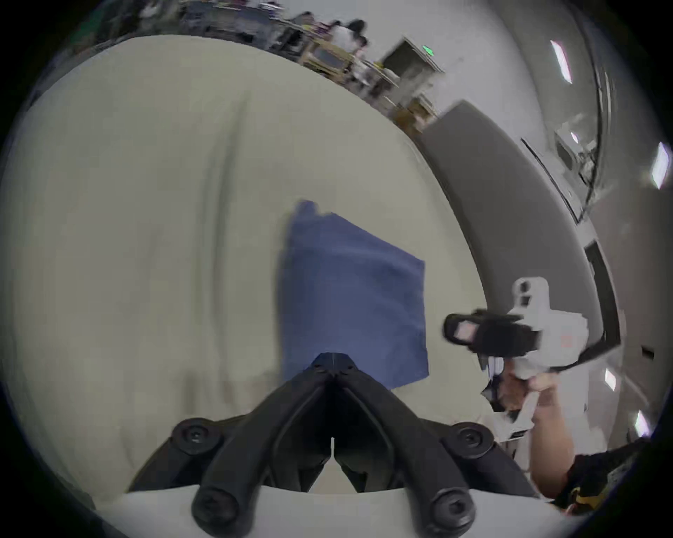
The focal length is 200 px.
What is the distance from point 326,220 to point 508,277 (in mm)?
806

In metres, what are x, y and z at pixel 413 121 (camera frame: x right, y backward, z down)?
(1.972, -3.946, -3.812)

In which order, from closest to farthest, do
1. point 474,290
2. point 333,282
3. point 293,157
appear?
point 333,282 < point 293,157 < point 474,290

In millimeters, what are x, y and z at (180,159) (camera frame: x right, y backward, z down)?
(-184, -163, -131)

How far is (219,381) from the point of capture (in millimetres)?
125

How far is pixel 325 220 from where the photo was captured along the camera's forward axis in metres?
0.260

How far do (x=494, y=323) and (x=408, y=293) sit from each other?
0.144m

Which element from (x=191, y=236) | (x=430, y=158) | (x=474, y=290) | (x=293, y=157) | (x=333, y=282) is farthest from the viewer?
(x=430, y=158)

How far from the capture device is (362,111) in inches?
27.14

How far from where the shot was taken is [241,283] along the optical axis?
16.7 cm

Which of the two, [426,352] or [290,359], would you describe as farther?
[426,352]

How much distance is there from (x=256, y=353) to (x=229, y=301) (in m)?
0.051

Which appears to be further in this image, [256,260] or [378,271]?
[378,271]

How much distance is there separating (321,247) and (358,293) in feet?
0.237

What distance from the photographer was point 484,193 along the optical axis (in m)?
0.732

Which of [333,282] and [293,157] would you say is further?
[293,157]

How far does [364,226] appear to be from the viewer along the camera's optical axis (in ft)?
1.020

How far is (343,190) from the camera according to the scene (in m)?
0.321

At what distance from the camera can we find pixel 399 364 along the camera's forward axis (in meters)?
0.245

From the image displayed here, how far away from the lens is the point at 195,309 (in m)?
0.133

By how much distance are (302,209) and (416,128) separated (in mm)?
5449

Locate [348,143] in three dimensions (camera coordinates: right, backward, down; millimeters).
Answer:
(29, -423, -310)

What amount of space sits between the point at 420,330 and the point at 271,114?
0.479 metres
